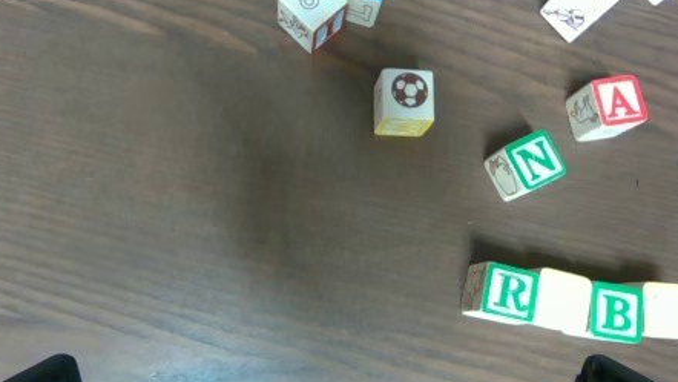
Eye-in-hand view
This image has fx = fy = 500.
[INFO] the point at (x=118, y=0) depth value (inches): 12
[INFO] the point at (x=149, y=32) range from camera (inches): 12
[INFO] the point at (x=658, y=278) or the point at (x=49, y=290) in front: point at (x=49, y=290)
[INFO] depth reading for the point at (x=195, y=335) (inches): 11
[INFO] measured depth of the point at (x=559, y=281) (inches): 11
